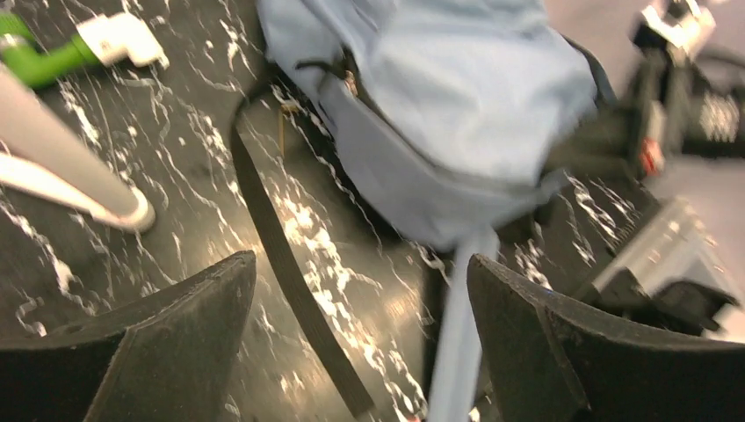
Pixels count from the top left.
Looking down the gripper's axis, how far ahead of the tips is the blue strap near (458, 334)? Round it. 4 inches
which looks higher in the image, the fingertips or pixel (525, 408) the fingertips
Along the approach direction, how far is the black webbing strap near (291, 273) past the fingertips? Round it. 5 inches
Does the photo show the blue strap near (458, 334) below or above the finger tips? below
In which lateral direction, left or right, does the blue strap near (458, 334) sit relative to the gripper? right
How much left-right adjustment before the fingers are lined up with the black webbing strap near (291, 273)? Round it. 3 inches left
